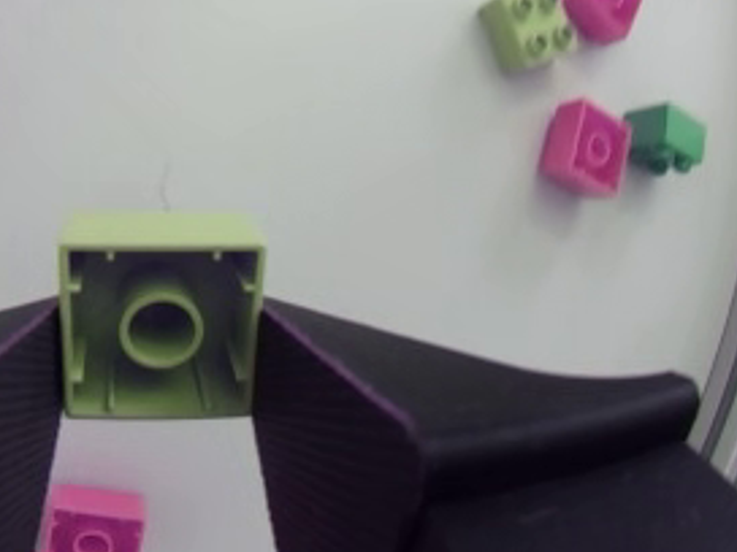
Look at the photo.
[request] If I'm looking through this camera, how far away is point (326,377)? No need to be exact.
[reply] Approx. 3 inches
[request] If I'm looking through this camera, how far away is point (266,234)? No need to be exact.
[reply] Approx. 8 inches
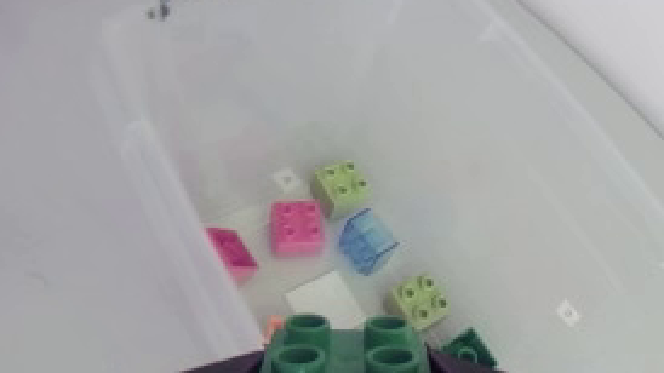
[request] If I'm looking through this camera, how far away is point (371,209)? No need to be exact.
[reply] Approx. 15 inches
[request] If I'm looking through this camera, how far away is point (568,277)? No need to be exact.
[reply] Approx. 10 inches
